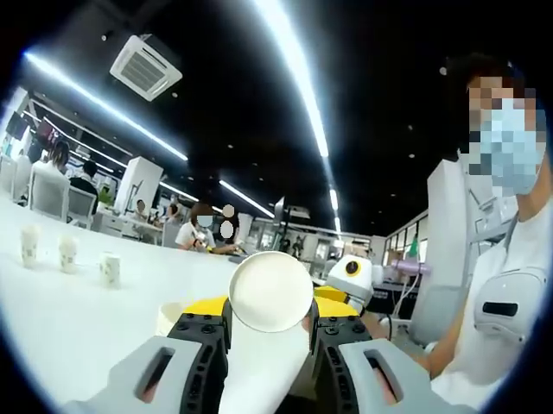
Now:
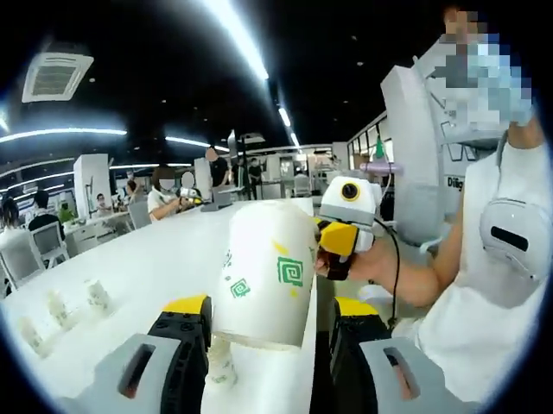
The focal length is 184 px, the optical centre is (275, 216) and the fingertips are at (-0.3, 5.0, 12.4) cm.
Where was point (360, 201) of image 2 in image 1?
[358, 277]
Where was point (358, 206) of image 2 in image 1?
[355, 281]
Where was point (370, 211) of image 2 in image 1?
[365, 287]
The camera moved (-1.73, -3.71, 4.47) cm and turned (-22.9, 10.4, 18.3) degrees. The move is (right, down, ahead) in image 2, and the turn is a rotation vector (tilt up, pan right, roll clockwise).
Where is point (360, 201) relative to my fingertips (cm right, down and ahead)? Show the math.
Match in image 1: (358, 277)
Lens distortion: too large to triangulate
Depth ≈ 22.4 cm
Right of the camera ≈ 11.4 cm
Down from the camera ≈ -2.0 cm
From the fingertips = (right, down, depth) - fingertips = (11.4, -2.0, 22.4) - (-0.3, 5.0, 12.4) = (11.7, -7.0, 10.0) cm
If I closed now, would that point be between the fingertips? no
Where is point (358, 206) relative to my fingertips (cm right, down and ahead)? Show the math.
Match in image 1: (355, 281)
Lens distortion: too large to triangulate
Depth ≈ 22.6 cm
Right of the camera ≈ 11.0 cm
Down from the camera ≈ -1.3 cm
From the fingertips = (right, down, depth) - fingertips = (11.0, -1.3, 22.6) - (-0.3, 5.0, 12.4) = (11.3, -6.3, 10.2) cm
If I closed now, would that point be between the fingertips? no
